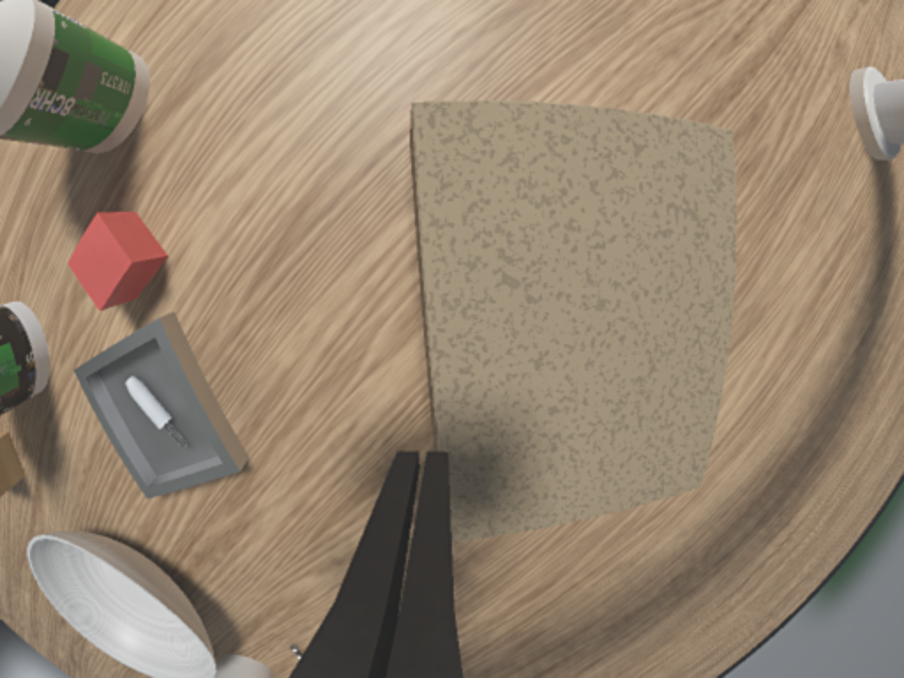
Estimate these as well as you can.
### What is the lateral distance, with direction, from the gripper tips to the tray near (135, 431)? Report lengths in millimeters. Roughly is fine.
left: 192

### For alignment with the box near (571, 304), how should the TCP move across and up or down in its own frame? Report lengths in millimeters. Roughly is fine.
right: 50, up: 37

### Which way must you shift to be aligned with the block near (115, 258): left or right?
left

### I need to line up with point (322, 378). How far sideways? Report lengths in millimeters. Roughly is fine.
left: 61

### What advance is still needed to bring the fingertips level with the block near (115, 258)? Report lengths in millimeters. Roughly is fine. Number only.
45

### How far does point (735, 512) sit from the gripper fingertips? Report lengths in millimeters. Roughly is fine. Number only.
333

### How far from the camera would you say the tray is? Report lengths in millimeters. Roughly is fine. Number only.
196

